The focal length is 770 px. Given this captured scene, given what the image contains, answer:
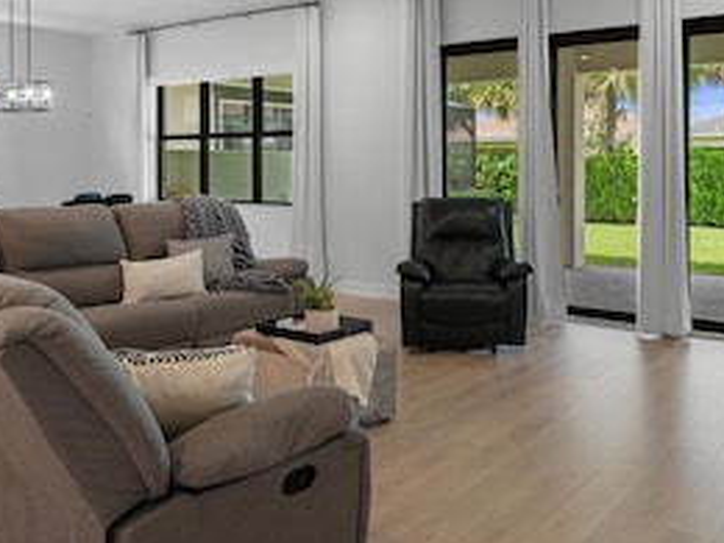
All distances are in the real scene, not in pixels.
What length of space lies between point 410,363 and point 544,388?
104cm

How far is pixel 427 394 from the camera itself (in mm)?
4597

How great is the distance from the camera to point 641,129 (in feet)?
17.8

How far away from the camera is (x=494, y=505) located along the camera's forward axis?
3.10 meters

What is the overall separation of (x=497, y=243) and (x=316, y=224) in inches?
110

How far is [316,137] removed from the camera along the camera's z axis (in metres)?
8.04

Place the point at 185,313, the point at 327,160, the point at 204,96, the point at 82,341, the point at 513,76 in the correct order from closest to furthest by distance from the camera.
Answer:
1. the point at 82,341
2. the point at 185,313
3. the point at 513,76
4. the point at 327,160
5. the point at 204,96

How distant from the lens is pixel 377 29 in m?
7.46

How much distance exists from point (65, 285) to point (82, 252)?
319 millimetres

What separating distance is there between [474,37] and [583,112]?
119cm

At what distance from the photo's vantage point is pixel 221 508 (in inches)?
88.2

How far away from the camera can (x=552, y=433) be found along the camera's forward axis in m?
3.83

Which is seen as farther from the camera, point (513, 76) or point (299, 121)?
point (299, 121)

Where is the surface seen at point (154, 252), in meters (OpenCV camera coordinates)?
(-1.38, -0.18, 5.81)

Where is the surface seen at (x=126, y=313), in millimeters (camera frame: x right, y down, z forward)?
(-1314, 206, 4974)

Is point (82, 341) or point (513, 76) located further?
point (513, 76)

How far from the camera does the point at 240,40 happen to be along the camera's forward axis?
9.01 meters

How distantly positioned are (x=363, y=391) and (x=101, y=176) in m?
7.92

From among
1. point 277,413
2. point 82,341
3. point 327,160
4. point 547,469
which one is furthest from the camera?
point 327,160

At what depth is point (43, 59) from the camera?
10384 mm

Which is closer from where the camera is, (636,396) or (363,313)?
(636,396)

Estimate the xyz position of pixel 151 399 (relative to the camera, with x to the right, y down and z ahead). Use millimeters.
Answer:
(-543, 331, 2340)

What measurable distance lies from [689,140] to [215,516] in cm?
454
